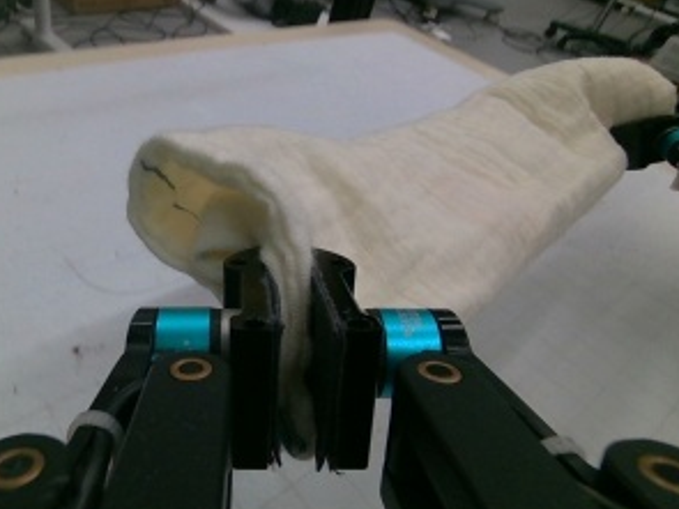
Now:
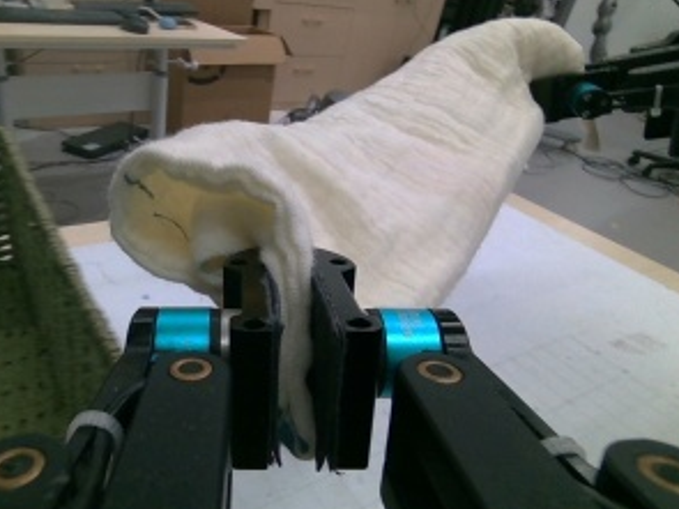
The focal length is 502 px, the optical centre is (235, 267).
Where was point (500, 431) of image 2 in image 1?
on the gripper
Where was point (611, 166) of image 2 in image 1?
[529, 38]
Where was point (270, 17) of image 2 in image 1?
out of view
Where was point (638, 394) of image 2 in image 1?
[576, 261]
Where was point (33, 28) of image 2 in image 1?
out of view
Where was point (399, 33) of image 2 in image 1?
out of view
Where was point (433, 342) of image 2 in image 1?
on the gripper
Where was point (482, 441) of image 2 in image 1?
on the gripper
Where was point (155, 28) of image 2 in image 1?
out of view
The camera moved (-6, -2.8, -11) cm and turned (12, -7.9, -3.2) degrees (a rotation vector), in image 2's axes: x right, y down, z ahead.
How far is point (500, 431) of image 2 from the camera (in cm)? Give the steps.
In image 1: it moves with the camera, so can't triangulate
Depth ≈ 5.4 cm
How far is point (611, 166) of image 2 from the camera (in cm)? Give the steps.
In image 1: (529, 38)
Lens distortion: small
With the camera's turn undone = (529, 38) rotated by (-12, 7.9, 3.2) degrees = (616, 159)
Shift in y = 159 - 166 = -7 px, too small to triangulate
Depth ≈ 300.7 cm
